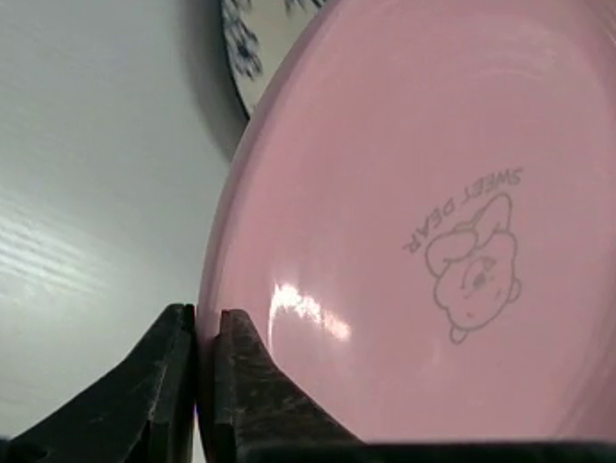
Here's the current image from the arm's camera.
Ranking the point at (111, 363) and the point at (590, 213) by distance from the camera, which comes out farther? The point at (111, 363) lies farther out.
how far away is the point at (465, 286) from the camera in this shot Maybe 0.193 meters.
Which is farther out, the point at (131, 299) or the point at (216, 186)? The point at (216, 186) is further.
